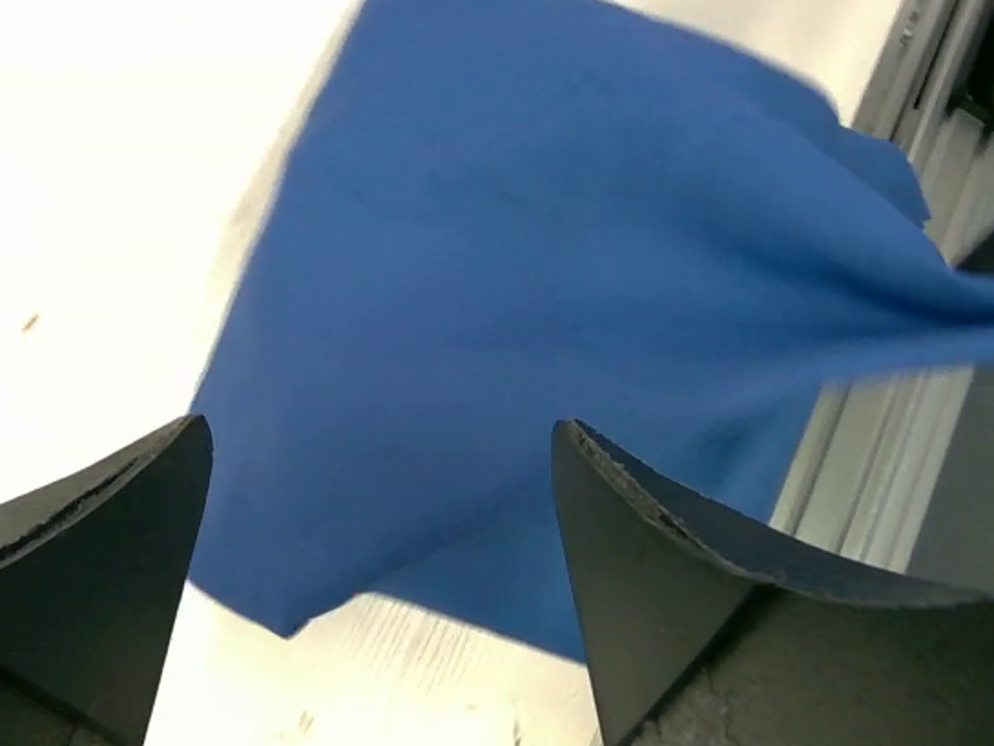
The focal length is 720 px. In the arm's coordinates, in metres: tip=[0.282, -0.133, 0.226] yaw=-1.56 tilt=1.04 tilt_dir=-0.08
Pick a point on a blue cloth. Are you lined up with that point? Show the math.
Blue cloth: at (497, 261)
Spot straight below the gripper: (341, 445)
Error right in the picture: about 0.065 m
Error up in the picture: about 0.080 m
Picture right, in the arm's axes = (cos(yaw), sin(yaw)) = (cos(-1.56), sin(-1.56)) = (0.011, -1.000)
Picture up, in the arm's axes = (-sin(yaw), cos(yaw)) = (1.000, 0.011)
Move = error right * picture right + error up * picture up = 0.065 * (0.011, -1.000) + 0.080 * (1.000, 0.011) = (0.081, -0.064) m
Goal = tip + move = (0.282, -0.133) + (0.081, -0.064) = (0.363, -0.197) m
Length of the move = sqrt(0.081^2 + (-0.064)^2) = 0.103 m
Lined up (within 0.02 m)? 0.103 >= 0.02, so no
